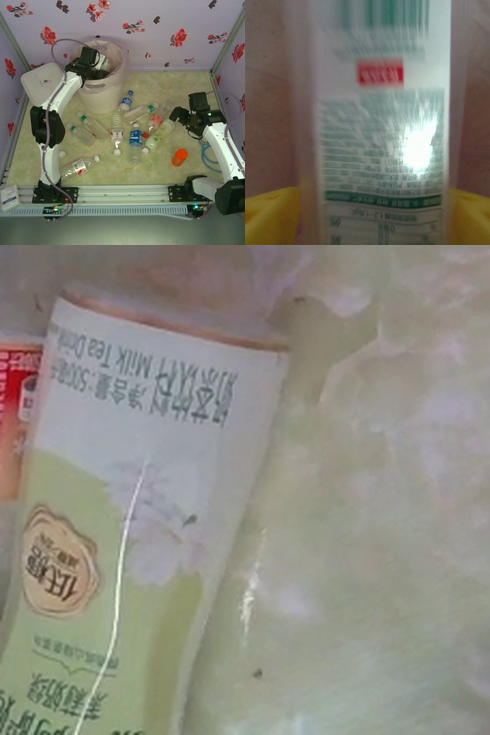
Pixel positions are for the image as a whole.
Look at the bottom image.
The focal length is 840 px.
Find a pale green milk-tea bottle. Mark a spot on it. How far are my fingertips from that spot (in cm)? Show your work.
Where the fingertips would meet: pixel (249, 696), depth ≈ 9.3 cm
Pale green milk-tea bottle: pixel (111, 605), depth ≈ 20.9 cm
Forward = object depth - fingertip depth = 20.9 - 9.3 = 11.6 cm
Right of the fingertips ≈ -3.3 cm
Down from the fingertips ≈ 2.3 cm
Straight-line distance = √(forward² + right² + down²) = √(11.6² + (-3.3)² + 2.3²) = 12.3 cm
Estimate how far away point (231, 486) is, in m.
0.212
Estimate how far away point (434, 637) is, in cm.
24.6
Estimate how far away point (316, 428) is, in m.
0.253
